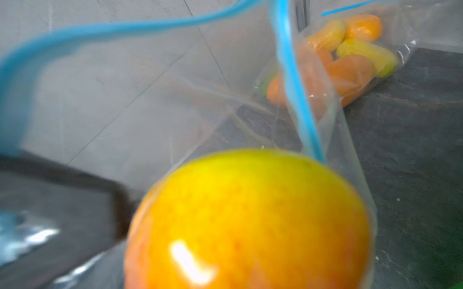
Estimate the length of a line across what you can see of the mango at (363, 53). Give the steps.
Actual size ≈ 10.7 cm
Endpoints: (341, 43), (395, 68)
Size in pixels = √((395 - 341)² + (68 - 43)²) = 60 px
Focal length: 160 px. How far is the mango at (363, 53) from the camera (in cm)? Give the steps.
Distance = focal length · actual size / size in pixels = 160 · 10.7 / 60 = 28.5 cm
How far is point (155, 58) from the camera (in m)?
0.367
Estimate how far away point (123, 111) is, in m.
0.390
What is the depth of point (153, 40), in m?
0.350
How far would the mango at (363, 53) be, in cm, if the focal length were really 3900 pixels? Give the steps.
Distance = focal length · actual size / size in pixels = 3900 · 10.7 / 60 = 695.5 cm
